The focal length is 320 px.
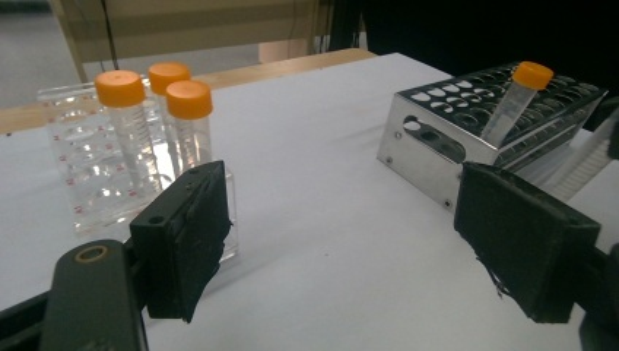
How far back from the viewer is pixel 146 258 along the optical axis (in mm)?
65

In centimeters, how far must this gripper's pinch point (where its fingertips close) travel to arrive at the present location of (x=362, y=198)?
17.2

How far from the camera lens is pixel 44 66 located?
6.422 ft

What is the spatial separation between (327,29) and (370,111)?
1.565 meters

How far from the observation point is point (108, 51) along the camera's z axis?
50.52 inches

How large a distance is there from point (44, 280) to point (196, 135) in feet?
0.460

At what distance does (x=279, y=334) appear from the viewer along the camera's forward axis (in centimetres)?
18.2

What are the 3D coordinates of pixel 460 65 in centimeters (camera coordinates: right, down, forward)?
(53.4, -38.2, 109.9)

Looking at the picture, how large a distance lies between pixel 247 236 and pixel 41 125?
30.0cm

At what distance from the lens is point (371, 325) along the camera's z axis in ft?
0.628

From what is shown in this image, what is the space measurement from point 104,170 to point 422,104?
0.787 feet

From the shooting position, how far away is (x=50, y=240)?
0.709ft

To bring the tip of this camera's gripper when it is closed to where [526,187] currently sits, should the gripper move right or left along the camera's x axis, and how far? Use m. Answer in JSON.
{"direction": "right", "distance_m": 0.043}

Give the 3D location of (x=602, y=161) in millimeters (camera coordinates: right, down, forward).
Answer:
(163, -7, 174)

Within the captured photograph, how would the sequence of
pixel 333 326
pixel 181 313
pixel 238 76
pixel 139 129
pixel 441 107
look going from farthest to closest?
pixel 238 76 → pixel 441 107 → pixel 333 326 → pixel 139 129 → pixel 181 313

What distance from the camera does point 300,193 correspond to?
10.87 inches

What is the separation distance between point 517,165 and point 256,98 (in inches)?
11.79

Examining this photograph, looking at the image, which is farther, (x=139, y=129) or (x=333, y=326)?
(x=333, y=326)

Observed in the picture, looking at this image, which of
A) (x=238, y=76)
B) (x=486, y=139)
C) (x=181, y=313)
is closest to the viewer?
(x=181, y=313)

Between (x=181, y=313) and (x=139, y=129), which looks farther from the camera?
(x=139, y=129)

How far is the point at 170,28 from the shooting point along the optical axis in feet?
4.496

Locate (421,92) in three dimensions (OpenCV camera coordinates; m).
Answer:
(0.105, -0.076, 0.294)

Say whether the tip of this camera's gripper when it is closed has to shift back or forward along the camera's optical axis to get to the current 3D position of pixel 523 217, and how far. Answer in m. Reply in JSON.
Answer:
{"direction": "back", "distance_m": 0.039}

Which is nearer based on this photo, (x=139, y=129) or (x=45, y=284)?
(x=139, y=129)

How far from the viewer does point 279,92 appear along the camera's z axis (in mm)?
429

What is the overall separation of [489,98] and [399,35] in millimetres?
1145

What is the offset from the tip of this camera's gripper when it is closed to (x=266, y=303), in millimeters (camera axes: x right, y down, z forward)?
(-36, 73, 83)
